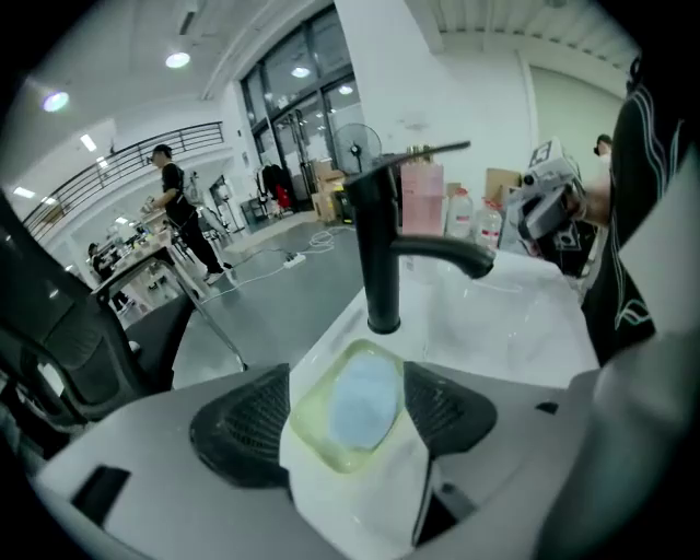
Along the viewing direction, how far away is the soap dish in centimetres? From the viewpoint of this photo, the soap dish is 13 centimetres away.
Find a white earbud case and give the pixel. There isn't a white earbud case in this view.
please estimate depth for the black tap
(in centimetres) The black tap lies at roughly 15 centimetres from the camera.
